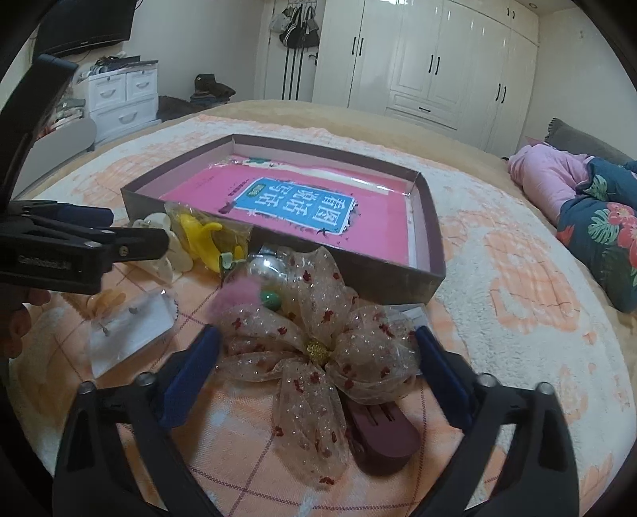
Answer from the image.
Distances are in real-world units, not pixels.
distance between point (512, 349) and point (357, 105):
265.3 cm
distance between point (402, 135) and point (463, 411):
97.7 cm
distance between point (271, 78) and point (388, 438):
359.4 cm
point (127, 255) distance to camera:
9.7 cm
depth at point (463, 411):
5.8 cm
